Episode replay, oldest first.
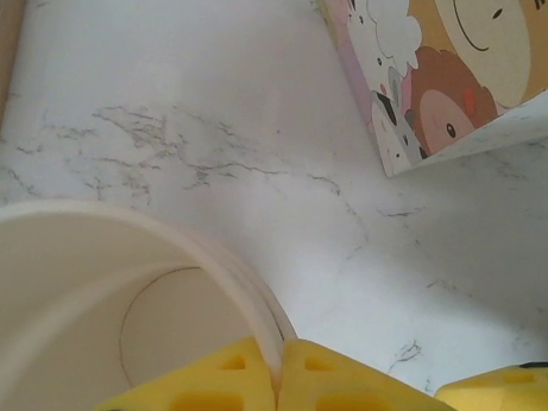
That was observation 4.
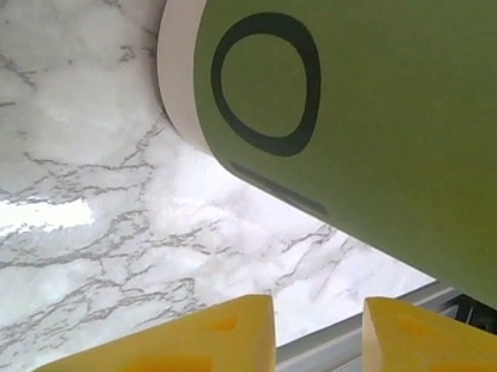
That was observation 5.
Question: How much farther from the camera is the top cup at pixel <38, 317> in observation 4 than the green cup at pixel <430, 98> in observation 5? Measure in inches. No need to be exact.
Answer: 2 inches

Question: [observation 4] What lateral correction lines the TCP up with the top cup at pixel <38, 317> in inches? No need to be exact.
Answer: left 3 inches

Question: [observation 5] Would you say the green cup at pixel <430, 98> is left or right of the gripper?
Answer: right

